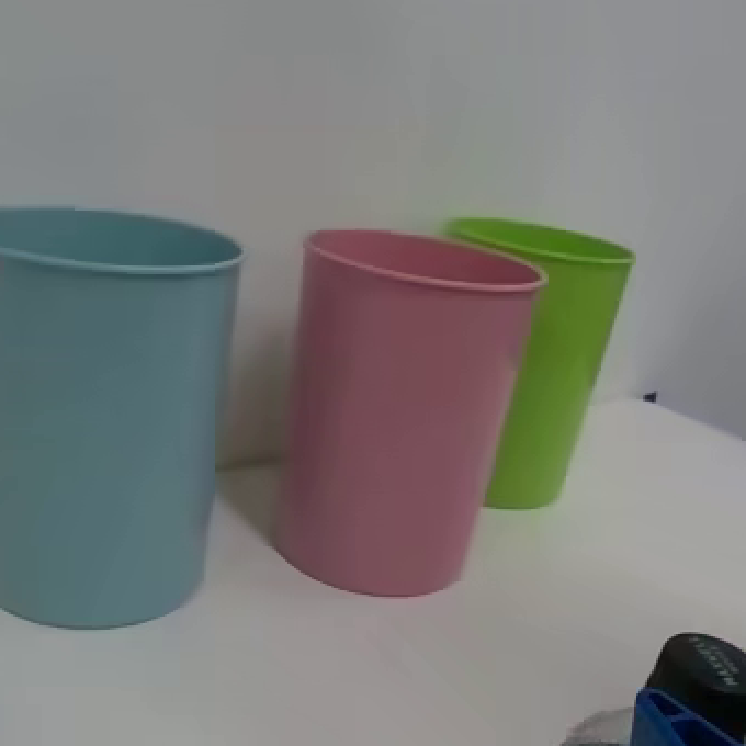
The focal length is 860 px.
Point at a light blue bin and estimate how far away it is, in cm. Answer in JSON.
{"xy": [95, 385], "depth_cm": 45.6}
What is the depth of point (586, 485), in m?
0.824
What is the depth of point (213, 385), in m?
0.505
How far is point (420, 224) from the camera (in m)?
0.765
